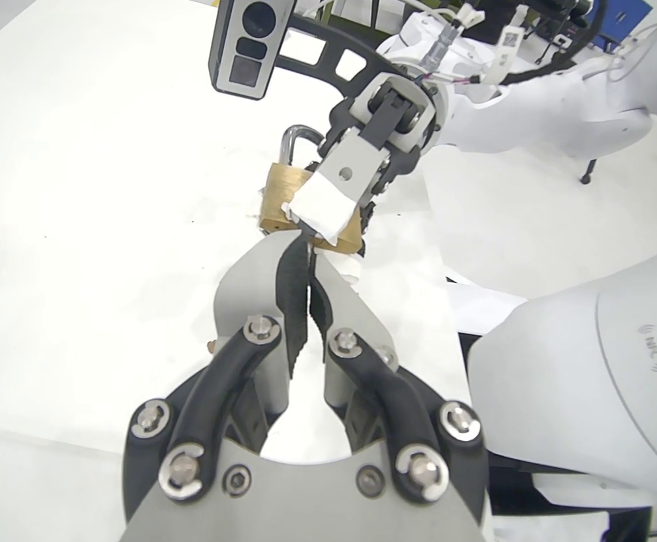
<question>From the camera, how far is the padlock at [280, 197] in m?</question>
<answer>0.130</answer>
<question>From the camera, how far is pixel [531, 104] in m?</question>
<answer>0.315</answer>
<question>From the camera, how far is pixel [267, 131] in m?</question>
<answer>0.395</answer>
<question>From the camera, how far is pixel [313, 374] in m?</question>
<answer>0.273</answer>
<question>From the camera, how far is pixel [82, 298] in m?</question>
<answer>0.238</answer>
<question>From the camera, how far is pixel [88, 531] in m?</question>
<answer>0.177</answer>
